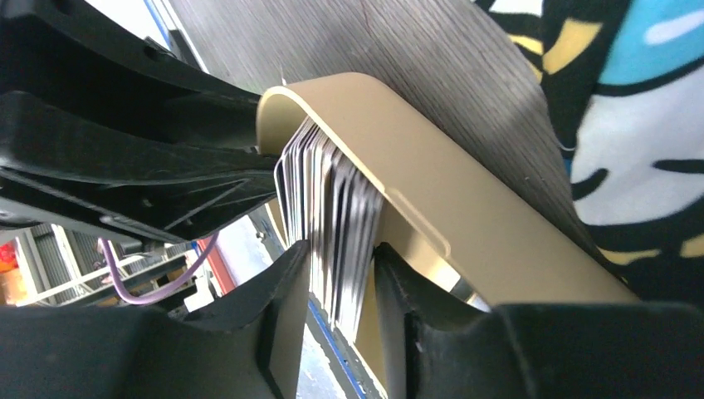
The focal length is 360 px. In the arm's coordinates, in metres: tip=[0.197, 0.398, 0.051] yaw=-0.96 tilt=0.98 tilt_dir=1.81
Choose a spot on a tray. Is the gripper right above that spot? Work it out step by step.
Tray: pixel (432, 183)
Where the gripper would land: (340, 247)
Offset right in the picture ~ 0.035 m
Offset up in the picture ~ 0.043 m
Picture right, in the arm's axes = (cos(yaw), sin(yaw)) = (cos(-0.96), sin(-0.96)) = (0.574, -0.819)
Picture up, in the arm's axes = (-sin(yaw), cos(yaw)) = (0.819, 0.574)
Move = offset right * picture right + offset up * picture up = 0.035 * (0.574, -0.819) + 0.043 * (0.819, 0.574) = (0.055, -0.004) m
Target = tip + move = (0.197, 0.398) + (0.055, -0.004) = (0.252, 0.394) m
Distance to move = sqrt(0.055**2 + (-0.004)**2) = 0.055 m
Lined up (within 0.02 m)? 0.055 >= 0.02, so no
